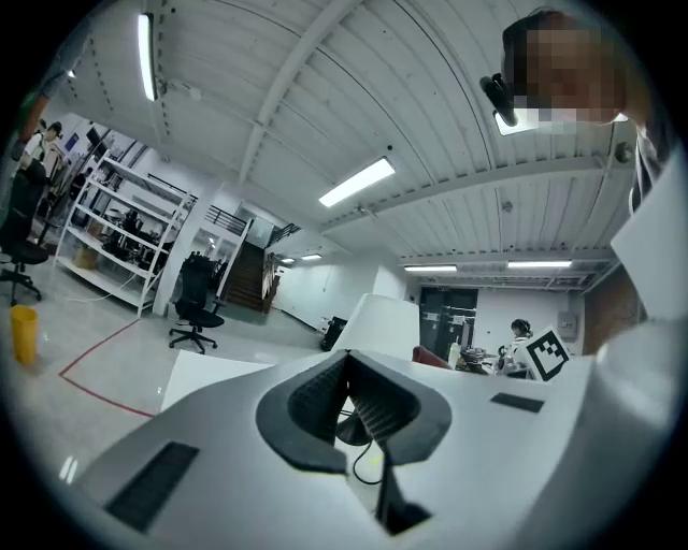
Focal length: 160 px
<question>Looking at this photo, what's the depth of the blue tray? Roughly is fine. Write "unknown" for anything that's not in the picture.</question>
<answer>unknown</answer>
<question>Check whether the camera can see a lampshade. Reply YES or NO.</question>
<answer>YES</answer>
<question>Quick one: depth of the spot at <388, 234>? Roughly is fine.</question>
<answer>3.3 meters</answer>
